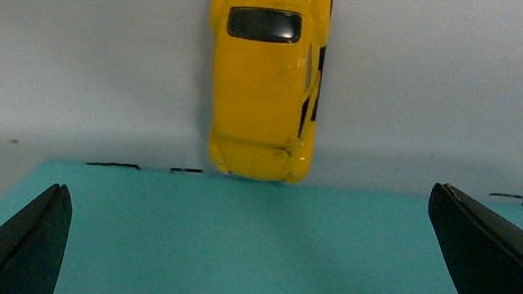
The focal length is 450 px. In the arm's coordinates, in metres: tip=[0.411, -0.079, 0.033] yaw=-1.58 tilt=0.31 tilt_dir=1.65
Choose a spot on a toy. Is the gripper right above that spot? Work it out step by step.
Toy: pixel (271, 58)
Going straight down, the gripper lands at: (287, 59)
Offset right in the picture ≈ -0.005 m
Offset up in the picture ≈ -0.001 m
Picture right, in the arm's axes = (cos(yaw), sin(yaw)) = (cos(-1.58), sin(-1.58)) = (-0.009, -1.000)
Picture up, in the arm's axes = (-sin(yaw), cos(yaw)) = (1.000, -0.009)
Move = offset right · picture right + offset up · picture up = -0.005 · (-0.009, -1.000) + (-0.001) · (1.000, -0.009) = (-0.001, 0.005) m
New position = tip + move = (0.411, -0.079) + (-0.001, 0.005) = (0.410, -0.074) m
Distance to move = √((-0.001)² + 0.005²) = 0.005 m
Lined up (within 0.02 m)? 0.005 < 0.02, so yes
